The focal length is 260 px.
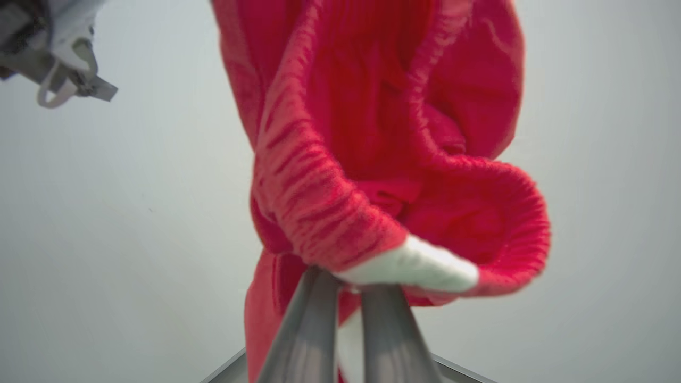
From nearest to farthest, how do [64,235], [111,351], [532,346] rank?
[64,235] → [111,351] → [532,346]

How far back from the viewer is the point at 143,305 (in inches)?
18.43

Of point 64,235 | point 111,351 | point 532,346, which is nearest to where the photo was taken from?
point 64,235

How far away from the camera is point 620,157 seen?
0.395m

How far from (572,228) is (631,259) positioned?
3.81 inches

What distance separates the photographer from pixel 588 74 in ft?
1.282

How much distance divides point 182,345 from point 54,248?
12.61 inches

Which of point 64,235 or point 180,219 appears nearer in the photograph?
point 64,235

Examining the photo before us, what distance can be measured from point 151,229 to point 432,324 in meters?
0.654

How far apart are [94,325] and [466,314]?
28.39 inches

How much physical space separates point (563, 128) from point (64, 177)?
0.778 meters

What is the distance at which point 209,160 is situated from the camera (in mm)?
528

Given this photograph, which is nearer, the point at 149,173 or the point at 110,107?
the point at 110,107

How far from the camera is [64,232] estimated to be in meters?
0.363

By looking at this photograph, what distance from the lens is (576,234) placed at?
1.473 feet

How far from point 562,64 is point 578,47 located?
3.1 cm

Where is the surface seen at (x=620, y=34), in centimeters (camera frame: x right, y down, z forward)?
(41.5, -23.2, 35.9)

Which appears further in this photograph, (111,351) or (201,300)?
(201,300)

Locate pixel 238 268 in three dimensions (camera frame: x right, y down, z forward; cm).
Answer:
(-24.9, 19.2, 63.5)

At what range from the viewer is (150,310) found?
48.0 cm

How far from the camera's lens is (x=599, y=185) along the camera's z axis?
416mm

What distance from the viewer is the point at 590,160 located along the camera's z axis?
1.364 feet

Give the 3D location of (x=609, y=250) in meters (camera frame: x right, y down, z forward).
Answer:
(0.461, 0.102, 0.427)
